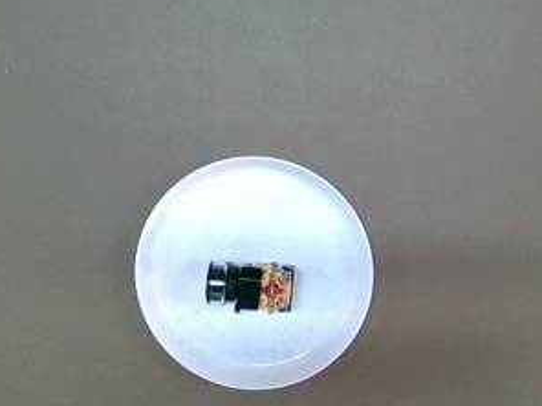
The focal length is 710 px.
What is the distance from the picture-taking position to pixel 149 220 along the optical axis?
55.1cm

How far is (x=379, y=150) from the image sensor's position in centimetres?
55.5

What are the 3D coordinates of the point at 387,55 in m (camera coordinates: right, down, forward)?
(0.091, -0.114, 0.548)

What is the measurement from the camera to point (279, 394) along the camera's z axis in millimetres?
578

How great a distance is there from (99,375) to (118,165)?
17.3 cm

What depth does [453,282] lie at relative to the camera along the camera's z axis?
558 mm

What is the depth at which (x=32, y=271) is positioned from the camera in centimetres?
58.5

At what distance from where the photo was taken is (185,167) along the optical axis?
1.864 feet

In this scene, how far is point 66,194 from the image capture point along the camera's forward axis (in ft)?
1.89

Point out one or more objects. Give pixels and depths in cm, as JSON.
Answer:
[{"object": "white plate", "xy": [255, 207], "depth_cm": 56.2}]

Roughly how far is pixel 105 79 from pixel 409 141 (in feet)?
0.79

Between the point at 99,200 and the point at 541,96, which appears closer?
the point at 541,96

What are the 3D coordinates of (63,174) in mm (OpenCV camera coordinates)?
(-163, -22, 576)

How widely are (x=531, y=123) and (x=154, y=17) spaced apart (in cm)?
30.4

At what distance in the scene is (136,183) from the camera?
0.57 m

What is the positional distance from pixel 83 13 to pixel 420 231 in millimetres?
311
